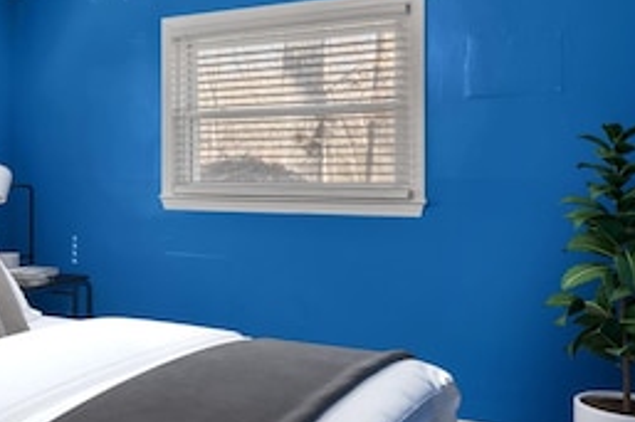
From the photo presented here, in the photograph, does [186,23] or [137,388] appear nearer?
[137,388]

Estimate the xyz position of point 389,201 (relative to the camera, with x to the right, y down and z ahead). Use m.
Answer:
(0.31, -0.04, 3.89)

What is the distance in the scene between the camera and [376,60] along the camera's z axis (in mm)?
3950

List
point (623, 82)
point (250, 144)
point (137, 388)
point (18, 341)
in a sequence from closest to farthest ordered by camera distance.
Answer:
1. point (137, 388)
2. point (18, 341)
3. point (623, 82)
4. point (250, 144)

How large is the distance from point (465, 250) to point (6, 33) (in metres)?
2.97

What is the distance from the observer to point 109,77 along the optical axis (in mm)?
4418

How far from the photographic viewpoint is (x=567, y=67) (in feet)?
11.9

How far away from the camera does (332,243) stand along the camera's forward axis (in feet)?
13.1

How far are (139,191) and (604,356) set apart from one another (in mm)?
2465

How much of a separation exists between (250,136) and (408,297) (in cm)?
117

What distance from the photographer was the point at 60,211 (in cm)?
456

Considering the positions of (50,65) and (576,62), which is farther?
(50,65)

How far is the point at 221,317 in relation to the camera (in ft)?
13.8

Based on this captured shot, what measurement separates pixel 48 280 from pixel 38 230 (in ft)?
2.17

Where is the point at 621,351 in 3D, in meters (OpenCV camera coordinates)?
(1.09, 0.53, 3.16)

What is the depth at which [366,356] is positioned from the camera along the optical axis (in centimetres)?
272

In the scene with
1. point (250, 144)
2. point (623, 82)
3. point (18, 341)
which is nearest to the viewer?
point (18, 341)

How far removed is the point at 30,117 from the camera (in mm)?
4591

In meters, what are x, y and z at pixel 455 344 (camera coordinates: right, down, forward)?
(0.61, 0.63, 3.82)

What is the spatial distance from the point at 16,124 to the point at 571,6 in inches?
122

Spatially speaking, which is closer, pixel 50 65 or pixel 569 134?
pixel 569 134

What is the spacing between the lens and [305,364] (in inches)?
99.9

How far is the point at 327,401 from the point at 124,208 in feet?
8.35
